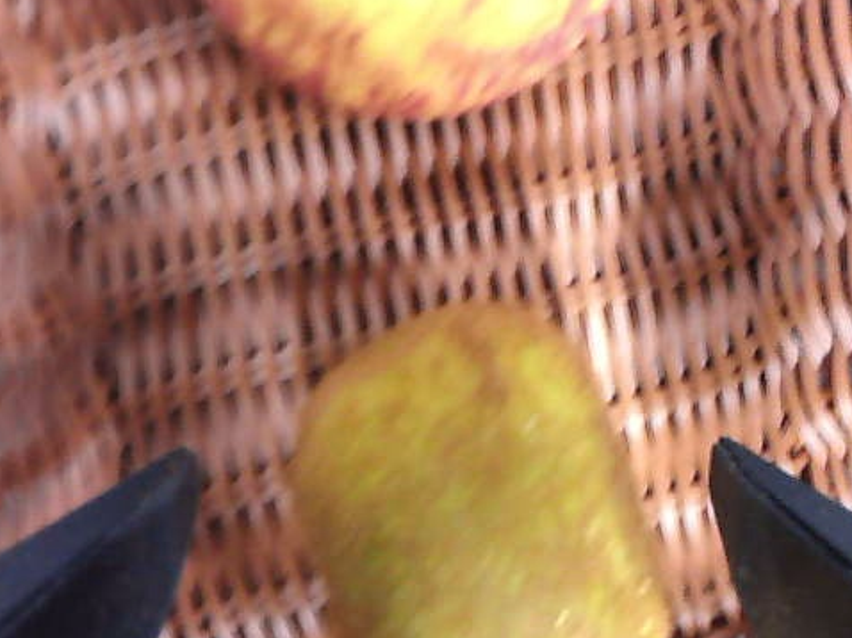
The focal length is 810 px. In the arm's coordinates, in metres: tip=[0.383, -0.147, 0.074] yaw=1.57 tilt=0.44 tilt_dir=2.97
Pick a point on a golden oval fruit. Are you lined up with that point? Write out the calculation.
Golden oval fruit: at (480, 512)
Where the gripper would land: (464, 466)
Error right in the picture ≈ 0.001 m
Error up in the picture ≈ -0.004 m
Picture right, in the arm's axes = (cos(yaw), sin(yaw)) = (cos(1.57), sin(1.57)) = (0.001, 1.000)
Picture up, in the arm's axes = (-sin(yaw), cos(yaw)) = (-1.000, 0.001)
Move = error right × picture right + error up × picture up = 0.001 × (0.001, 1.000) + (-0.004) × (-1.000, 0.001) = (0.004, 0.001) m
Goal = tip + move = (0.383, -0.147) + (0.004, 0.001) = (0.387, -0.146) m
Length of the move = √(0.004² + 0.001²) = 0.004 m
Lined up (within 0.02 m)? 0.004 < 0.02, so yes
